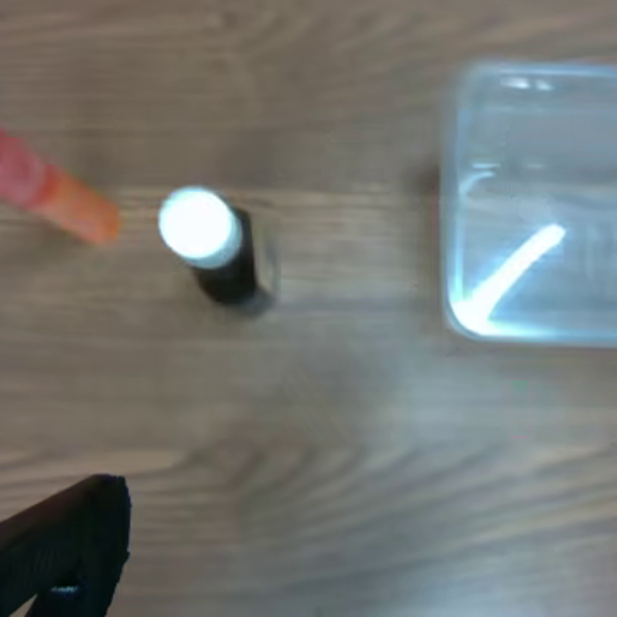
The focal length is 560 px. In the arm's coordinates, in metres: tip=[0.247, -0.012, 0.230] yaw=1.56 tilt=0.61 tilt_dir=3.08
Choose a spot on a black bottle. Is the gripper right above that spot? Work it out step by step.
Black bottle: at (223, 257)
Where the gripper would land: (373, 426)
Offset right in the picture ≈ -0.069 m
Offset up in the picture ≈ 0.078 m
Picture right, in the arm's axes = (cos(yaw), sin(yaw)) = (cos(1.56), sin(1.56)) = (0.011, 1.000)
Picture up, in the arm's axes = (-sin(yaw), cos(yaw)) = (-1.000, 0.011)
Move = offset right * picture right + offset up * picture up = -0.069 * (0.011, 1.000) + 0.078 * (-1.000, 0.011) = (-0.079, -0.068) m
New position = tip + move = (0.247, -0.012) + (-0.079, -0.068) = (0.168, -0.080) m
Distance to move = sqrt((-0.079)^2 + (-0.068)^2) = 0.104 m
Lined up (within 0.02 m)? 0.104 >= 0.02, so no
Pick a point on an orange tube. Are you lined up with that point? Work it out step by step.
Orange tube: at (31, 172)
Where the gripper would land: (373, 426)
Offset right in the picture ≈ -0.159 m
Offset up in the picture ≈ 0.117 m
Picture right, in the arm's axes = (cos(yaw), sin(yaw)) = (cos(1.56), sin(1.56)) = (0.011, 1.000)
Picture up, in the arm's axes = (-sin(yaw), cos(yaw)) = (-1.000, 0.011)
Move = offset right * picture right + offset up * picture up = -0.159 * (0.011, 1.000) + 0.117 * (-1.000, 0.011) = (-0.119, -0.158) m
New position = tip + move = (0.247, -0.012) + (-0.119, -0.158) = (0.128, -0.170) m
Distance to move = sqrt((-0.119)^2 + (-0.158)^2) = 0.198 m
Lined up (within 0.02 m)? 0.198 >= 0.02, so no
